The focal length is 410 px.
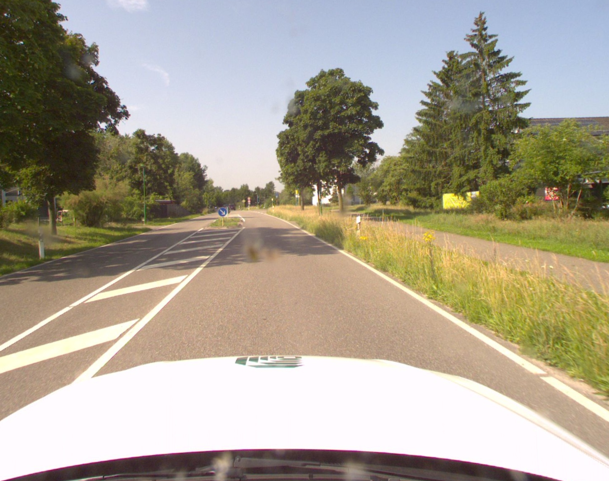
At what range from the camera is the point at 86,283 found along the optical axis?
824 centimetres

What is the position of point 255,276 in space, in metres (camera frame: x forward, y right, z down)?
(8.76, -1.08, 0.75)

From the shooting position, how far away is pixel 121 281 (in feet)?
27.0

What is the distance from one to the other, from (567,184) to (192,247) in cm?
1708

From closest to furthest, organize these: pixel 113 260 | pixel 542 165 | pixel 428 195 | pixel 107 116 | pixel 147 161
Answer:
pixel 113 260
pixel 107 116
pixel 542 165
pixel 147 161
pixel 428 195

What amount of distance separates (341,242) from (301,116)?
13.4m

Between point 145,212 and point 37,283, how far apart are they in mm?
25384

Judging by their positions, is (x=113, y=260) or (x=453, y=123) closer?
(x=113, y=260)

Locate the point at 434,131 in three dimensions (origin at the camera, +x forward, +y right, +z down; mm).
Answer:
(38646, 11992, -10163)

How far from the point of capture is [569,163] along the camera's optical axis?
718 inches

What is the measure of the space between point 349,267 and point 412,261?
209cm

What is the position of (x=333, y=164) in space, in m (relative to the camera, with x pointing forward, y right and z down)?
(25.35, 1.74, -4.71)

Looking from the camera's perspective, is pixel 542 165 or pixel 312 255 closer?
pixel 312 255

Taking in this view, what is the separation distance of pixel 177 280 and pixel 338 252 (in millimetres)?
5978

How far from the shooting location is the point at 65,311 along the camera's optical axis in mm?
5876

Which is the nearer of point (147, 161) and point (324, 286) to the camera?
point (324, 286)

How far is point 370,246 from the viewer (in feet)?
37.3

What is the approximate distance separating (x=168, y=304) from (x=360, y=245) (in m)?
6.80

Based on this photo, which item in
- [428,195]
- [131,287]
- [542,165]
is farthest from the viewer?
[428,195]

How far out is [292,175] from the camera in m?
33.3

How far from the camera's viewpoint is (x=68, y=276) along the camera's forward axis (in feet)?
30.1

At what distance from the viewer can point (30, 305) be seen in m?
6.35

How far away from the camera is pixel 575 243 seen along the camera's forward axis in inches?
499
